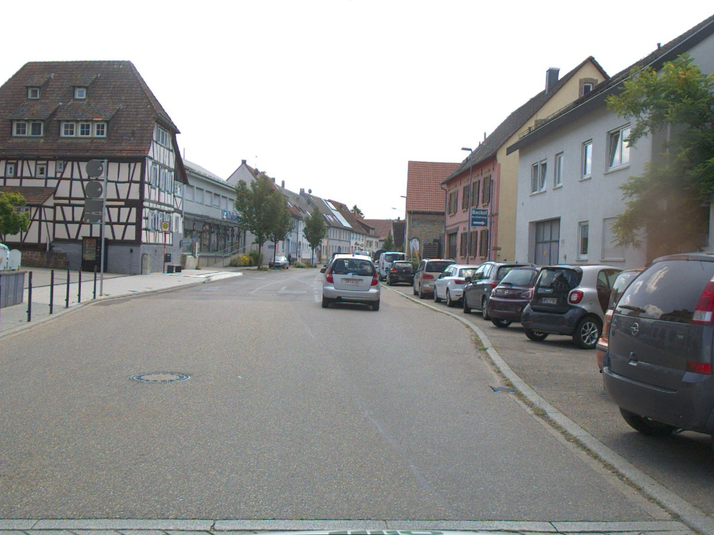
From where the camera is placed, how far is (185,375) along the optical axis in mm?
9085

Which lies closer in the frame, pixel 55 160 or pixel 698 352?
pixel 698 352

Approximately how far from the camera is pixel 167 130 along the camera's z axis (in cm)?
4612

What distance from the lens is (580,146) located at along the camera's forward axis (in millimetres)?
28018

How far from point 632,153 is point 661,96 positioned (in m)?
2.20

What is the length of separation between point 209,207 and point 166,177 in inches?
950

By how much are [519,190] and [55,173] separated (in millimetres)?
26696

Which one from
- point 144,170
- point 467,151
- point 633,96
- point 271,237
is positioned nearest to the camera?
point 633,96

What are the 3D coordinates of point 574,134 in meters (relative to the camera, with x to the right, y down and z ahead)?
(8.65, -5.04, 28.71)

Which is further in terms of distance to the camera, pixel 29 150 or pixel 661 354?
pixel 29 150

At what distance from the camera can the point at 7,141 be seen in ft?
143

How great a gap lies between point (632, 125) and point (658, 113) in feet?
11.2

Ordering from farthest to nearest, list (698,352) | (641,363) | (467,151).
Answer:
(467,151)
(641,363)
(698,352)

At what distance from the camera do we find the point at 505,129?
163 feet

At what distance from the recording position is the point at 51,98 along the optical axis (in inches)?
1762

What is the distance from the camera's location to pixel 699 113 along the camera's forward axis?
19407mm

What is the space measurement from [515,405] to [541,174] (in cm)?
2653

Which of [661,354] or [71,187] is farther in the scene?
[71,187]

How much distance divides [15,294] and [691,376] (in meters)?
17.5

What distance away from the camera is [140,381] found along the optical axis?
870cm

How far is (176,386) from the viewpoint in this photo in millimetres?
8331

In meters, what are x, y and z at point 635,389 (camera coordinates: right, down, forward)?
(2.25, 0.94, 5.86)

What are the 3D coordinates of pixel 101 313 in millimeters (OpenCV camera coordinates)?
(-6479, 1105, 18178)
